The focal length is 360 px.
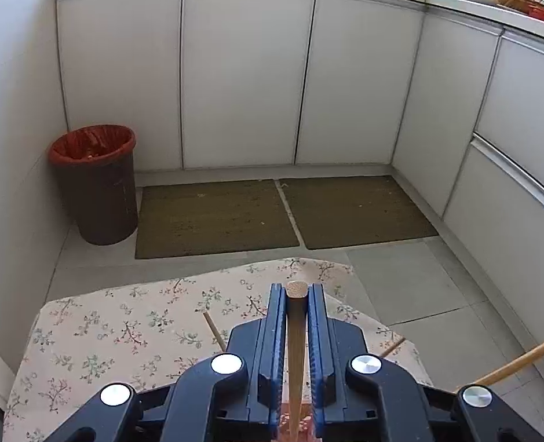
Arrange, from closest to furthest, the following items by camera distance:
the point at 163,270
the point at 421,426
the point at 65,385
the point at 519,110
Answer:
the point at 421,426 → the point at 65,385 → the point at 519,110 → the point at 163,270

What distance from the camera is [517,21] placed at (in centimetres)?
62.3

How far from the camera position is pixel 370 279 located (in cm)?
99.4

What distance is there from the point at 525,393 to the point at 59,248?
54.08 inches

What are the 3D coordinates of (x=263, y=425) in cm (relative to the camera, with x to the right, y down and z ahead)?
(-0.3, 4.3, 6.6)

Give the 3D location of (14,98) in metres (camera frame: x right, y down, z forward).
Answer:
(-0.626, -0.281, 0.656)

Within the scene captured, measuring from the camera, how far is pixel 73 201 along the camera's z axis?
93.3cm

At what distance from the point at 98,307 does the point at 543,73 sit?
40.93 inches

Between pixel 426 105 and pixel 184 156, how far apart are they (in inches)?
33.89

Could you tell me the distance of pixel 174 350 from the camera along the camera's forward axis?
48.4 cm

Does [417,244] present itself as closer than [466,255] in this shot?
No

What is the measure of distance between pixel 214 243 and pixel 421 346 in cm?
65.7

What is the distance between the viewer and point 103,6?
2.728 feet

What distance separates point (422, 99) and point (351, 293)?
71.5cm

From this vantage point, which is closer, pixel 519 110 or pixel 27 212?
pixel 519 110

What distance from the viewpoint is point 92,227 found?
0.985 m

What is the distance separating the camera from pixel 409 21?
1025 millimetres

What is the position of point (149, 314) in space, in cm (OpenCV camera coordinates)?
(-19.2, 14.6, 52.6)

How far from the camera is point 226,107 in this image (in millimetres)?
1128

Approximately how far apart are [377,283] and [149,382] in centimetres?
72.0

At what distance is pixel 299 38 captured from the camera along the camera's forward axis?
1.020m

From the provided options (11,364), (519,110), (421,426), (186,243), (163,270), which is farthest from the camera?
(186,243)

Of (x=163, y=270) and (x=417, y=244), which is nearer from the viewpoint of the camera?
(x=163, y=270)
